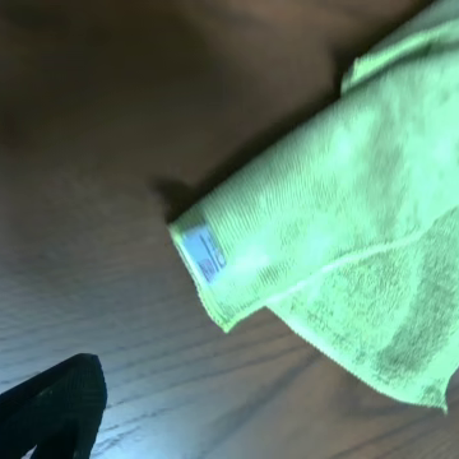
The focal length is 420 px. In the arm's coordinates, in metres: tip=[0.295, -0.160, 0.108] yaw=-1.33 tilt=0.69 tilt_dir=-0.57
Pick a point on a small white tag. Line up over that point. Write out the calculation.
Small white tag: at (200, 246)
Going straight down, the gripper lands at: (161, 299)
Offset right in the image ≈ 0.013 m
Offset up in the image ≈ 0.026 m
Image right, in the arm's axes = (cos(yaw), sin(yaw)) = (cos(-1.33), sin(-1.33)) = (0.238, -0.971)
Image up, in the arm's axes = (-sin(yaw), cos(yaw)) = (0.971, 0.238)
Move = offset right × image right + offset up × image up = 0.013 × (0.238, -0.971) + 0.026 × (0.971, 0.238) = (0.028, -0.006) m
New position = tip + move = (0.295, -0.160) + (0.028, -0.006) = (0.323, -0.166) m
Length of the move = √(0.028² + (-0.006)²) = 0.029 m
Lined up to begin with (within 0.02 m)? 0.029 ≥ 0.02, so no
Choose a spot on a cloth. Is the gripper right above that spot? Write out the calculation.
Cloth: at (330, 237)
Going straight down, the gripper lands at: (161, 299)
Offset right in the image ≈ 0.087 m
Offset up in the image ≈ 0.029 m
Image right, in the arm's axes = (cos(yaw), sin(yaw)) = (cos(-1.33), sin(-1.33)) = (0.238, -0.971)
Image up, in the arm's axes = (-sin(yaw), cos(yaw)) = (0.971, 0.238)
Move = offset right × image right + offset up × image up = 0.087 × (0.238, -0.971) + 0.029 × (0.971, 0.238) = (0.049, -0.078) m
New position = tip + move = (0.295, -0.160) + (0.049, -0.078) = (0.344, -0.238) m
Length of the move = √(0.049² + (-0.078)²) = 0.092 m
Lined up (within 0.02 m)? 0.092 ≥ 0.02, so no
